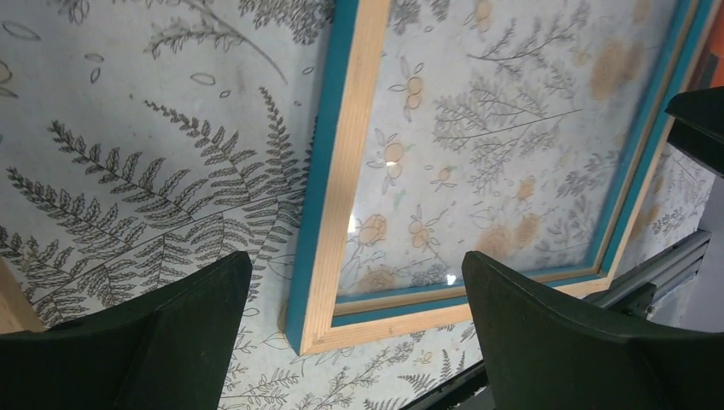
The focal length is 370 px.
[INFO] the pane at (511, 85) left-right offset from the fingertips (mm): right by 97
[INFO] fingers to the pane at (511, 85) forward along the tool axis (mm): 129
